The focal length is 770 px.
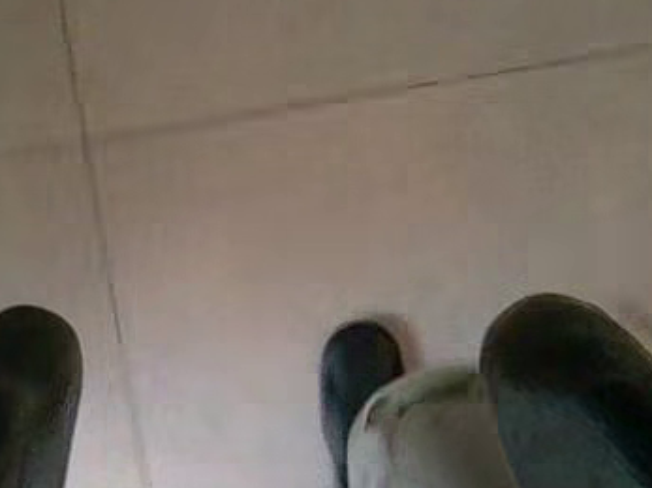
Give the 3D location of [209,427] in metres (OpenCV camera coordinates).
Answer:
(-0.092, 0.145, 0.592)

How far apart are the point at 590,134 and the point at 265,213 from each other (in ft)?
0.83

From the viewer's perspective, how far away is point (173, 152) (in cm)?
57.7

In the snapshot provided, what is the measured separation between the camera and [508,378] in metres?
0.10

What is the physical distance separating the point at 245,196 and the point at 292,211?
0.04m

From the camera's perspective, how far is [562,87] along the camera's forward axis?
0.61 metres

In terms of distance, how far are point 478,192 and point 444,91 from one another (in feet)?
0.26

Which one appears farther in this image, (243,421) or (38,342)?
(243,421)

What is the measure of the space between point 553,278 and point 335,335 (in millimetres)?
174

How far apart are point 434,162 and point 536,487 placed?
51.8cm

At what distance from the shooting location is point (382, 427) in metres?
0.36

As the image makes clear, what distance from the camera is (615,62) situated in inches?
24.16

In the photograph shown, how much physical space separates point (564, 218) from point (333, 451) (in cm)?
25.4

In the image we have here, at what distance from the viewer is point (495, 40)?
60.1 cm

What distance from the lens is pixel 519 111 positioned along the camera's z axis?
60.5 centimetres

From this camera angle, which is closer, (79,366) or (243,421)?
(79,366)

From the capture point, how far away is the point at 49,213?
0.57 metres

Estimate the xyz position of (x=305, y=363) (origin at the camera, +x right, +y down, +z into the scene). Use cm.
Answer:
(-1.7, 9.4, 59.9)

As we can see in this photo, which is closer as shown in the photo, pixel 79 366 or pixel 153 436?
pixel 79 366

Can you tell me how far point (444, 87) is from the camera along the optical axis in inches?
23.51

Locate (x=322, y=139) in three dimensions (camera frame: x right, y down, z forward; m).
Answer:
(-0.004, -0.077, 0.588)
